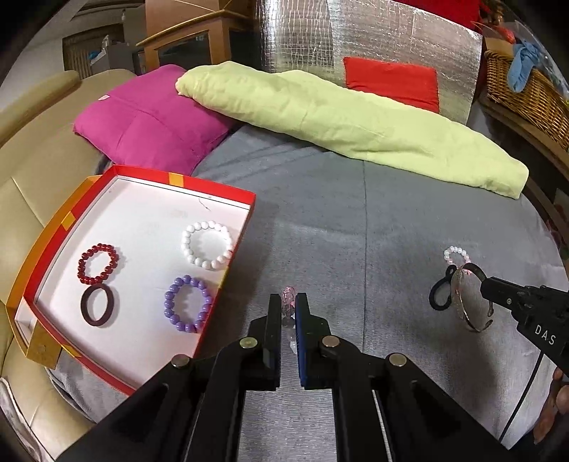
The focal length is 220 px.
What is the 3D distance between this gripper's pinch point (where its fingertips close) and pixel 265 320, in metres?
0.03

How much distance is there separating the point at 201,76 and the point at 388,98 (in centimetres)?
54.1

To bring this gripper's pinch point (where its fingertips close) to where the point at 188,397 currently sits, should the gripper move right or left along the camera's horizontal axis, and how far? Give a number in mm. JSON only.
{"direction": "left", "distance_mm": 31}

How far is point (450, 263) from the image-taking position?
0.23 m

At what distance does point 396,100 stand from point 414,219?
2.240 ft

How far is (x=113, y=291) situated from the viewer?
0.606 ft

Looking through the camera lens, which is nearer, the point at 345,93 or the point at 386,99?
the point at 345,93

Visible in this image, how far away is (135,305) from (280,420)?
179 mm

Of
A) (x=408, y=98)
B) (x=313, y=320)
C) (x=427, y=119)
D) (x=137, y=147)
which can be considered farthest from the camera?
(x=408, y=98)

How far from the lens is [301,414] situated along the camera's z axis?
0.14 metres

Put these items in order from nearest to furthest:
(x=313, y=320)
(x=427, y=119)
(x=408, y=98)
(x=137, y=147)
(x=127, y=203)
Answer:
(x=313, y=320), (x=127, y=203), (x=137, y=147), (x=427, y=119), (x=408, y=98)

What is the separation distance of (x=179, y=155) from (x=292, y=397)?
16.51 inches

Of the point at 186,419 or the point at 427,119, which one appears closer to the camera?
the point at 186,419

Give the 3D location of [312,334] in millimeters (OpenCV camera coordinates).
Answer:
(12, 39, 87)

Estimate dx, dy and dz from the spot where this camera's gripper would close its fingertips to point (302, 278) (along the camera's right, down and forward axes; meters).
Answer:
(0.020, 0.002, 0.098)

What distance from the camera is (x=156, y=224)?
0.822 feet

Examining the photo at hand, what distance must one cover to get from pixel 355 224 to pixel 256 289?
0.505ft

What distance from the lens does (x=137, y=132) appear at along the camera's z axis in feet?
1.04

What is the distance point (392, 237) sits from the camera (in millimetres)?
262

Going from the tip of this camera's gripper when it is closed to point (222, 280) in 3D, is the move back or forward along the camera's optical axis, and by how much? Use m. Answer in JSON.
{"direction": "forward", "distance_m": 0.067}

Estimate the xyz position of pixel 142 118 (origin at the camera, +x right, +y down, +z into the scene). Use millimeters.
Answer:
(-288, -254, 321)

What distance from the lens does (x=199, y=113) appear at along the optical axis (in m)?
0.38

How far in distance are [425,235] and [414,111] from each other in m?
0.35

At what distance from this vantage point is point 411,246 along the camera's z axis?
0.25 m

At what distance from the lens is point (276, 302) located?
0.11 meters

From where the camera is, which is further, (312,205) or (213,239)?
(312,205)

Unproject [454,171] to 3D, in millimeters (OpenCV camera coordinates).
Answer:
(373, -160, 352)
